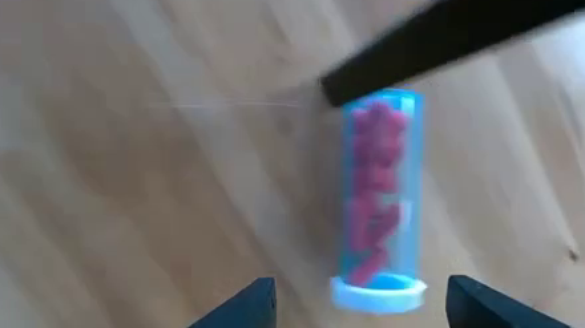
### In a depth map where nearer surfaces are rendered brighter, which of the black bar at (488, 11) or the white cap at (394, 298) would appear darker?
the white cap

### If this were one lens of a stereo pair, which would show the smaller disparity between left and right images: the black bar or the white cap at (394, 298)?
the white cap

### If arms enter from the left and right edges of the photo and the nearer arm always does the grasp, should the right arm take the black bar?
yes

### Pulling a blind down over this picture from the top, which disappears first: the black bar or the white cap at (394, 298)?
the black bar

